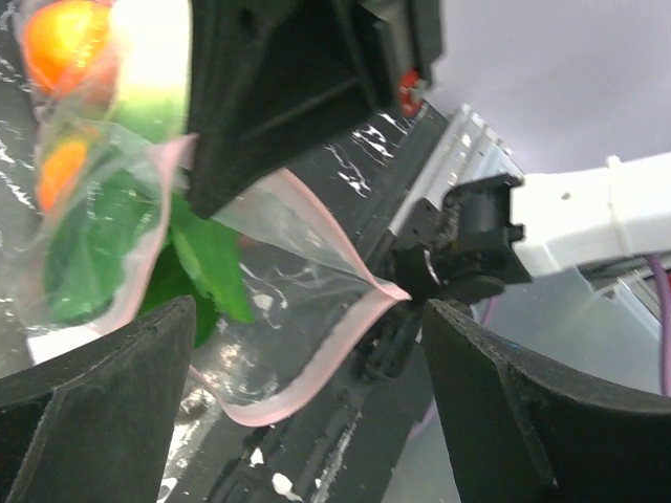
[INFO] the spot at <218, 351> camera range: 0.34 m.
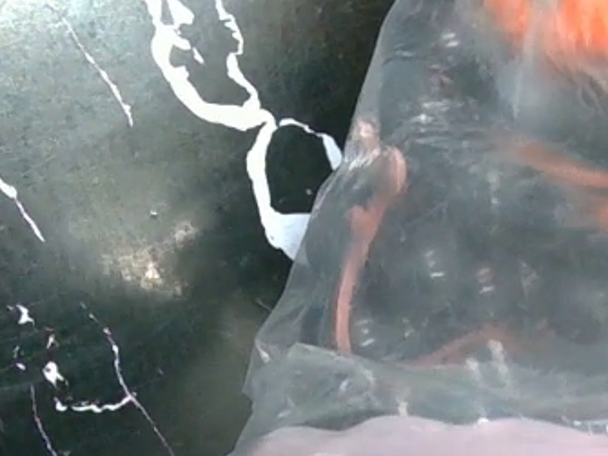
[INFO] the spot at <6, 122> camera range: 0.16 m.
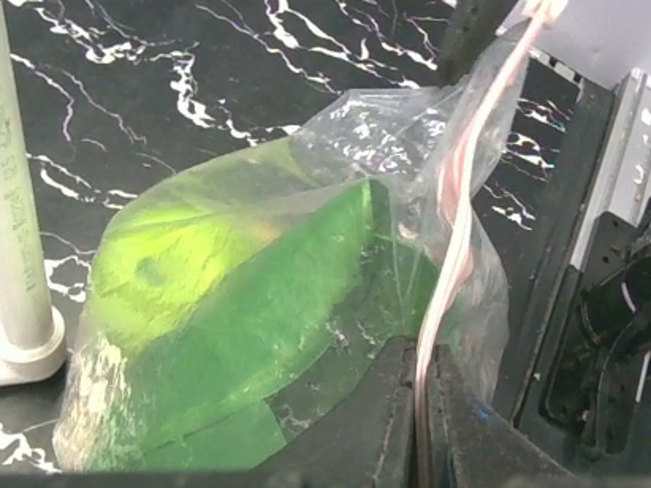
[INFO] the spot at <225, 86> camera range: 0.52 m.
